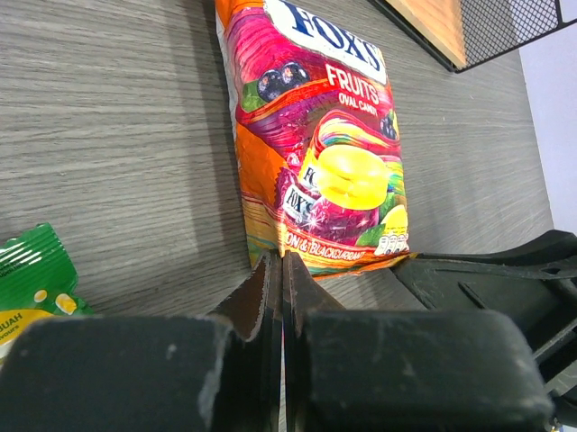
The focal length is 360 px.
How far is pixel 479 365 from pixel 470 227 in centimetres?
35.9

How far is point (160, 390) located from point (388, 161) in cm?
17.3

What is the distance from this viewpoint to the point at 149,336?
3.3 cm

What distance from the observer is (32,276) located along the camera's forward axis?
99 millimetres

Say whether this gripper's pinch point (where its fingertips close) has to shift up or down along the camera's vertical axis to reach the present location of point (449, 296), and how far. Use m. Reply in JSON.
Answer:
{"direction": "down", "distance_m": 0.027}

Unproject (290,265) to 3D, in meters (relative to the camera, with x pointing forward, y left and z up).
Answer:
(0.125, 0.000, -0.017)

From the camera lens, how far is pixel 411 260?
0.207m

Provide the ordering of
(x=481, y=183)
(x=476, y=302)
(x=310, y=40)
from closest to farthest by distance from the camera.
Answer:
(x=310, y=40) < (x=476, y=302) < (x=481, y=183)

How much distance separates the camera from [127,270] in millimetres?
130

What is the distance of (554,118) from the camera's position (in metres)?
0.590

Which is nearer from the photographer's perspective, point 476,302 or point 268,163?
point 268,163

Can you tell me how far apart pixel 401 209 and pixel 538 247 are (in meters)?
0.098

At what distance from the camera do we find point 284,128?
0.461 ft

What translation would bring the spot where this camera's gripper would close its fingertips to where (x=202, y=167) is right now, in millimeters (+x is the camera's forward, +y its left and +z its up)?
(7, 35, 40)

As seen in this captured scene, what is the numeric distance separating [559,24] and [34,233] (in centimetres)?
41.0

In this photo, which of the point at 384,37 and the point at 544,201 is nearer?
the point at 384,37

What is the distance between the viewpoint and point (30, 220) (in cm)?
11.2

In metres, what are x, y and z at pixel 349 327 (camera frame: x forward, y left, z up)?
(0.034, -0.006, -0.010)

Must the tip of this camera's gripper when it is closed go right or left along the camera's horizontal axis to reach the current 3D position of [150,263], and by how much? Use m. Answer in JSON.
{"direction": "left", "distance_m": 0.050}

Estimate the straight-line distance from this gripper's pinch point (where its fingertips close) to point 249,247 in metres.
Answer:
0.019

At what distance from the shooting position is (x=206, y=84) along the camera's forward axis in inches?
6.44

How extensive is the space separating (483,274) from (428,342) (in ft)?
0.621

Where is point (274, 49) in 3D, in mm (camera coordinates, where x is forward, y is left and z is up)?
(143, 6, 68)

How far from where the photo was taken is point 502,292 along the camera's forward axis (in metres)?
0.193

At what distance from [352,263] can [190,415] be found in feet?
0.493

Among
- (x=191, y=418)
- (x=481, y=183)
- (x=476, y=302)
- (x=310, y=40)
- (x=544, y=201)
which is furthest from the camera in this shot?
(x=544, y=201)

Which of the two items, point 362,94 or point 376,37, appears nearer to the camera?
point 362,94
